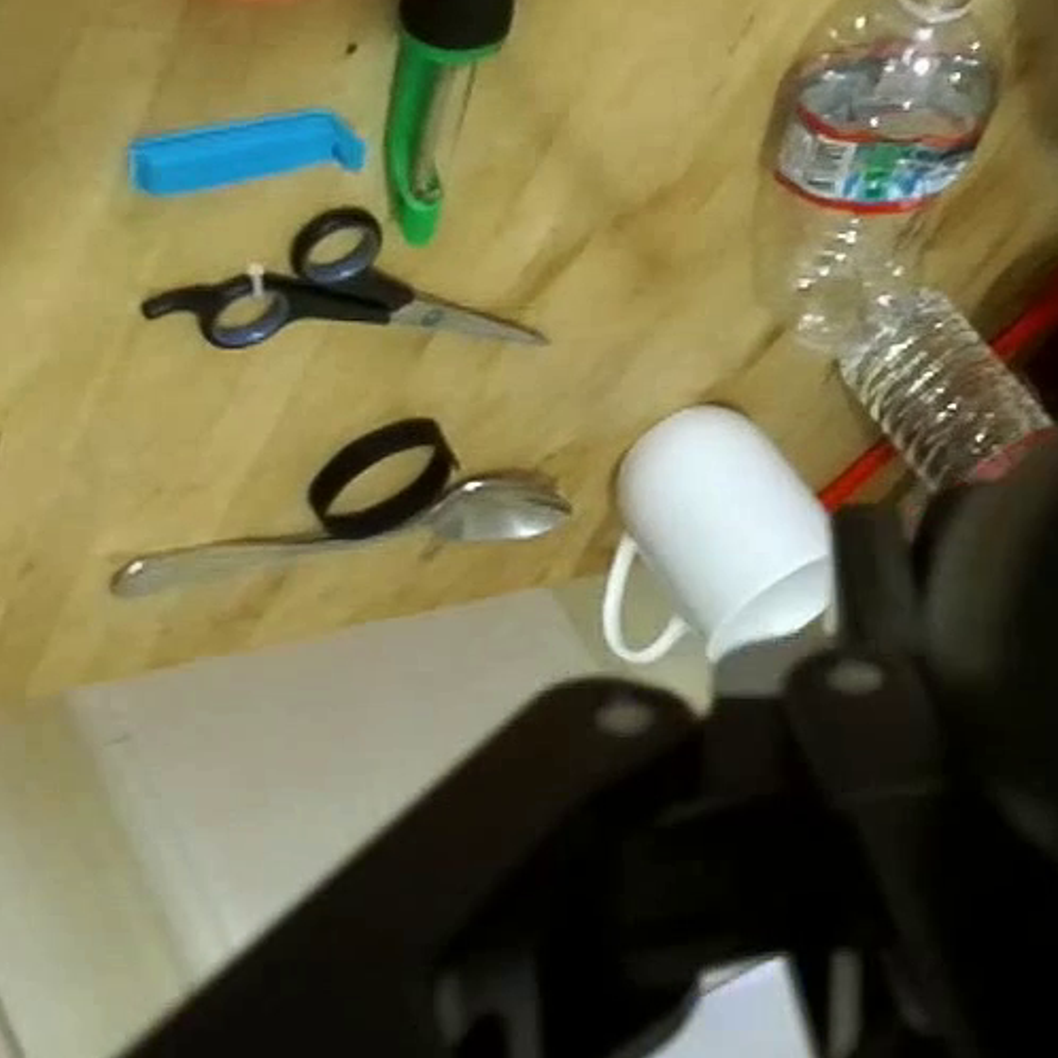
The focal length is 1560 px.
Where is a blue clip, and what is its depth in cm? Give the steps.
Position in the image: (205, 156)
Edge pixels: (131, 167), (360, 136)
Apparent size = sqrt((360 - 131)^2 + (167 - 136)^2) = 231 px
True size ≈ 6.2 cm
Depth = focal length * true size / apparent size = 1560 * 6.2 / 231 = 41.9 cm
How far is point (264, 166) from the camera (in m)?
0.427
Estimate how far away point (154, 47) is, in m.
0.383
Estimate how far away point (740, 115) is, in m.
0.553
